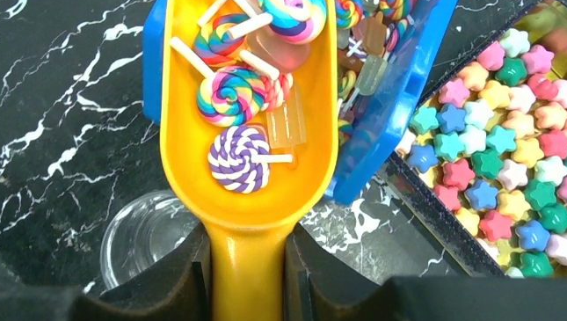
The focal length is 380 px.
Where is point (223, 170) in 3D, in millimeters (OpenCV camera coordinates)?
(-21, 3, 132)

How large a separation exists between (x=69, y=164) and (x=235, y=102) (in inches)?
8.96

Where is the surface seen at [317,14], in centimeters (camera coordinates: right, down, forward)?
(1.1, -4.8, 12.8)

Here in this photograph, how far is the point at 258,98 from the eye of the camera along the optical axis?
0.137 meters

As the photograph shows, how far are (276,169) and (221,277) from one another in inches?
1.71

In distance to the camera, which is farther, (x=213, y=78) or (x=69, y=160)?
(x=69, y=160)

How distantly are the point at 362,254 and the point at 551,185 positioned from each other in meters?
0.155

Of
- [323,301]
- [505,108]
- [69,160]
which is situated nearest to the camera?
[323,301]

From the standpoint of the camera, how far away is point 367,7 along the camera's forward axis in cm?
27.4

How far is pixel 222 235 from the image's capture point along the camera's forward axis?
0.112 meters

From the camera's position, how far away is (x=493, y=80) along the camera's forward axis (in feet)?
1.074

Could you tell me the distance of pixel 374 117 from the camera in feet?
0.778

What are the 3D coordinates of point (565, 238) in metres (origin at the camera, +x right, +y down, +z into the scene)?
(0.214, 0.060, 0.302)

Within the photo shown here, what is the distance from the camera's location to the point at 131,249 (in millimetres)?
281

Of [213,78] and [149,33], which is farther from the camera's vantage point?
[149,33]

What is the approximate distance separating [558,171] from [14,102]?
43.9cm

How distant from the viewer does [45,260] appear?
11.23 inches

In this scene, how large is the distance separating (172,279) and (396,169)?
0.730 feet

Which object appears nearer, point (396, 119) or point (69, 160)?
point (396, 119)

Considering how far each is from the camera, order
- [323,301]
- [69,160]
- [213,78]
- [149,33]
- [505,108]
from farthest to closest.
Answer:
[505,108]
[69,160]
[149,33]
[213,78]
[323,301]

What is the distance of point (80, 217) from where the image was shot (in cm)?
29.2

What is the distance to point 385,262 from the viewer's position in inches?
12.07

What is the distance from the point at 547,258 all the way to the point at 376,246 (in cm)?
12.6
